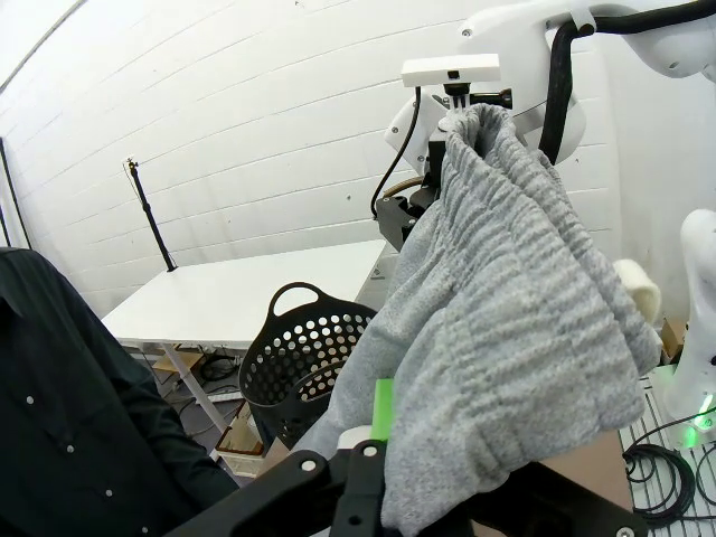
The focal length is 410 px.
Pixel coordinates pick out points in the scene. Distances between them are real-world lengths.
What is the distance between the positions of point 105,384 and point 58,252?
2788mm

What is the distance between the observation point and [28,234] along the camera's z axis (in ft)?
8.15

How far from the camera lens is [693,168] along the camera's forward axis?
4.042 ft

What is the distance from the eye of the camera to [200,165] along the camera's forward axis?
1.85m

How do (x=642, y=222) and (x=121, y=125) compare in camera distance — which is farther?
(x=121, y=125)

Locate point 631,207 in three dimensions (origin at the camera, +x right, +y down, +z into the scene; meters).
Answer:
(1.147, -0.278, 1.402)

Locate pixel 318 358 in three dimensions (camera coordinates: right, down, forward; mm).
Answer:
(-68, 149, 700)

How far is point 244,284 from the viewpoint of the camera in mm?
1372

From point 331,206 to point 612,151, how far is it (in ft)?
4.03

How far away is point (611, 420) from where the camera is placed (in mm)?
63

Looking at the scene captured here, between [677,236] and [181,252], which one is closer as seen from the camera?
[677,236]

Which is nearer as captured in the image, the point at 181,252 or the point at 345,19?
the point at 345,19

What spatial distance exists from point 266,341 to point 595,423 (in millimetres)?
609

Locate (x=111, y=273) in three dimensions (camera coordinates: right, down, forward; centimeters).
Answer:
(-165.4, -0.4, 237.9)

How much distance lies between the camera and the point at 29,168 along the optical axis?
217.3 centimetres

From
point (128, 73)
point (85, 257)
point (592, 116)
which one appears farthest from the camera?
point (85, 257)

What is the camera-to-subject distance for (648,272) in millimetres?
1483

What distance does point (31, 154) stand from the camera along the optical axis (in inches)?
83.13

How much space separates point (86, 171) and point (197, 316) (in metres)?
1.59

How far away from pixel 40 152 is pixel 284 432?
2.81m

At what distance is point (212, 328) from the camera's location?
1.15 meters

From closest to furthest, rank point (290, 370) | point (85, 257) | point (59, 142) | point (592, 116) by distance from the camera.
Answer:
point (290, 370) < point (592, 116) < point (59, 142) < point (85, 257)

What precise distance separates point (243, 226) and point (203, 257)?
0.35 m
